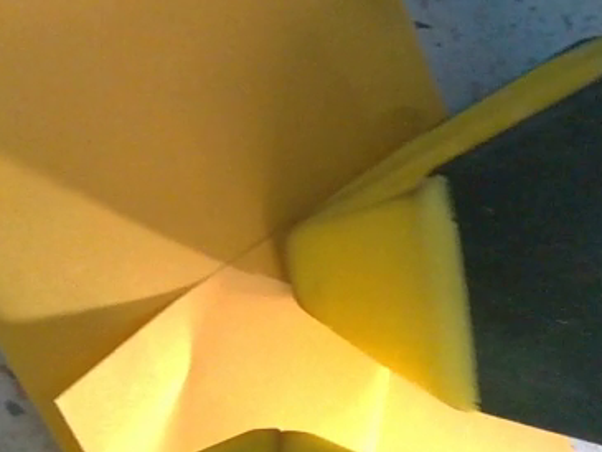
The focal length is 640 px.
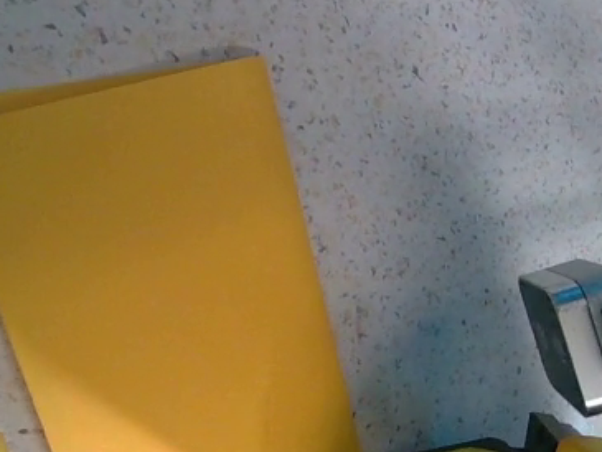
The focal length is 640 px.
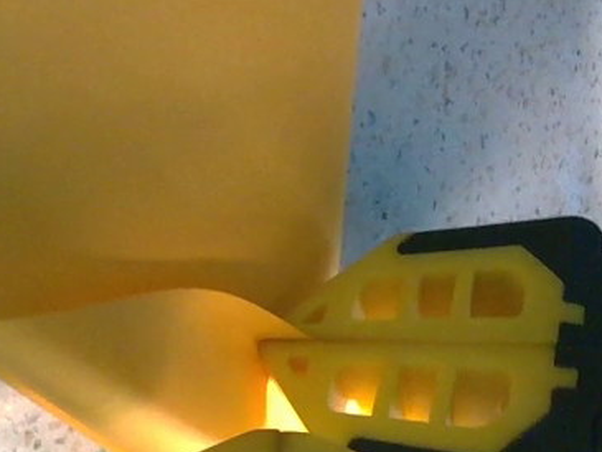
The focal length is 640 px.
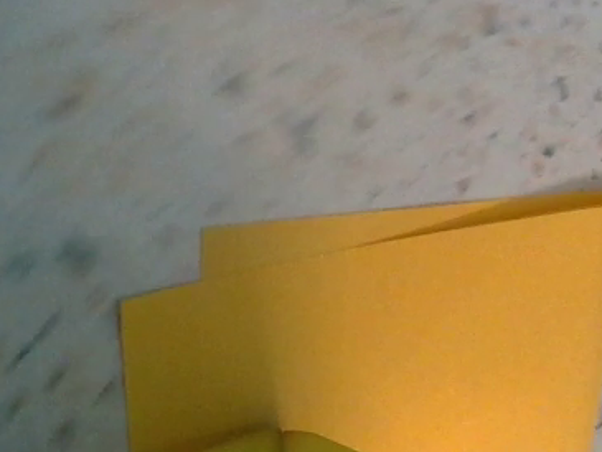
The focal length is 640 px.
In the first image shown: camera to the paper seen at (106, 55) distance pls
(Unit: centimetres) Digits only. 10.5
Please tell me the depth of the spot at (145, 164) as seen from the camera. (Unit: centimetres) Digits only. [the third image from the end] 18.3
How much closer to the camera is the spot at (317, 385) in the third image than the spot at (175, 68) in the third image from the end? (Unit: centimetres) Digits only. 6.7
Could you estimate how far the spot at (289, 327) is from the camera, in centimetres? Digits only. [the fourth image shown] 8.9
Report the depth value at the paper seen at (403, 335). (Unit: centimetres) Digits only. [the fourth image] 10.3
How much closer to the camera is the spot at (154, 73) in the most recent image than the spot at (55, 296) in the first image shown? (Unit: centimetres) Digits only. 3.1
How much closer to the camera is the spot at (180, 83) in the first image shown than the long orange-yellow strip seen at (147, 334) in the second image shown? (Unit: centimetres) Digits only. 6.9
